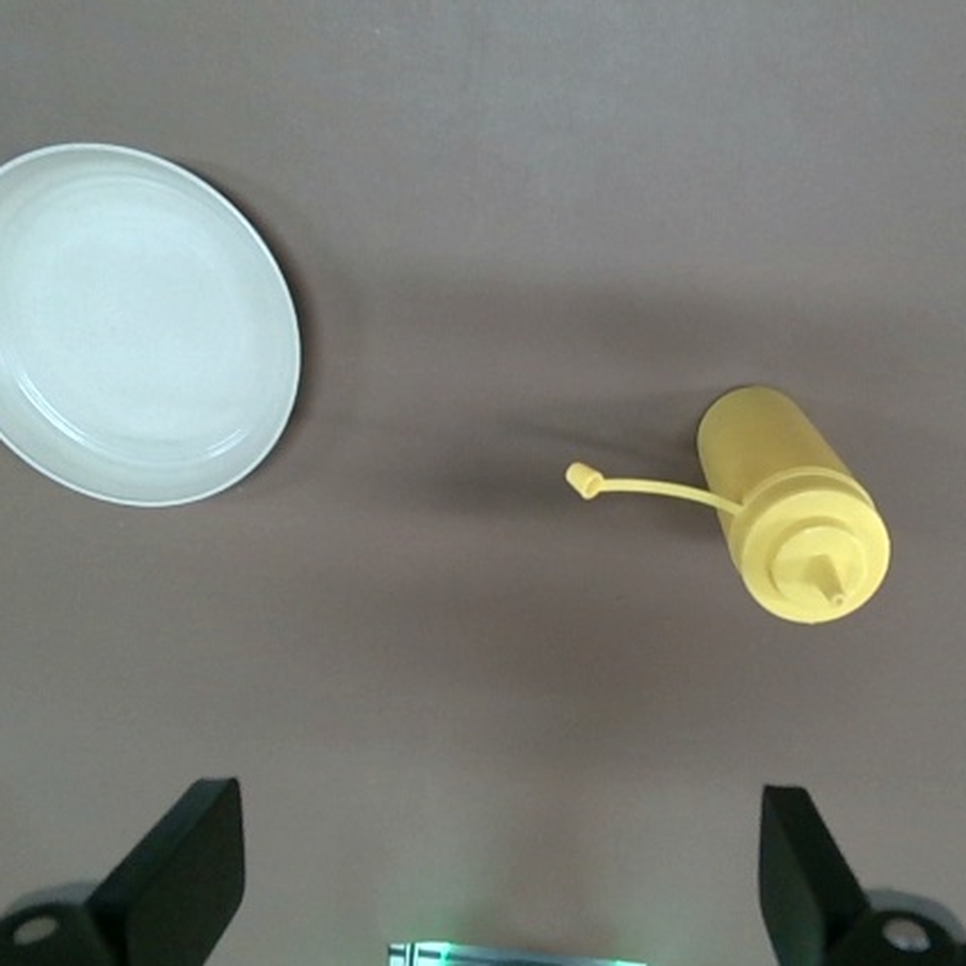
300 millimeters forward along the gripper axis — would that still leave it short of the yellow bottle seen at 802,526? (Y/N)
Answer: N
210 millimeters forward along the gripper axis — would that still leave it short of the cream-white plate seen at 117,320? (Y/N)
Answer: Y
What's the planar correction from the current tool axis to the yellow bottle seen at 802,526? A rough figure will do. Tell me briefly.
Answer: You'd move 0.11 meters right and 0.02 meters up.
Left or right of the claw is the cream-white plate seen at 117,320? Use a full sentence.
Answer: Compared with the jaws, the cream-white plate seen at 117,320 is off to the left.
